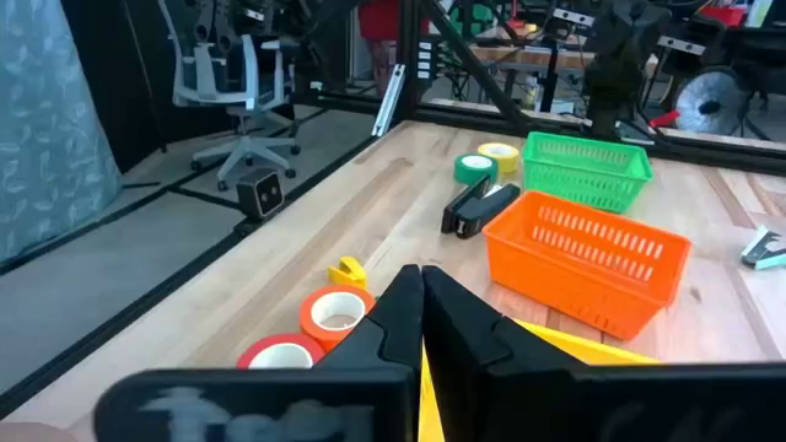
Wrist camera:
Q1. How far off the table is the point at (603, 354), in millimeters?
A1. 54 mm

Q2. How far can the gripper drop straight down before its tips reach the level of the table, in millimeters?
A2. 177 mm

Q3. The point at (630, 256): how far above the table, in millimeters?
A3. 23 mm

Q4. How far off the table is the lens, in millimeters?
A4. 250 mm

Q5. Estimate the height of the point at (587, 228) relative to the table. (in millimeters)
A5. 36 mm

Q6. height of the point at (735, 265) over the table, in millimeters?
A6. 0 mm

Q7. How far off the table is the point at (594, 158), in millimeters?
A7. 33 mm

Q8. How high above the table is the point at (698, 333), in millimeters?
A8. 0 mm

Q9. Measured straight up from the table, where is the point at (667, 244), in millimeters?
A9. 47 mm

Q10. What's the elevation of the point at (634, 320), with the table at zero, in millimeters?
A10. 27 mm

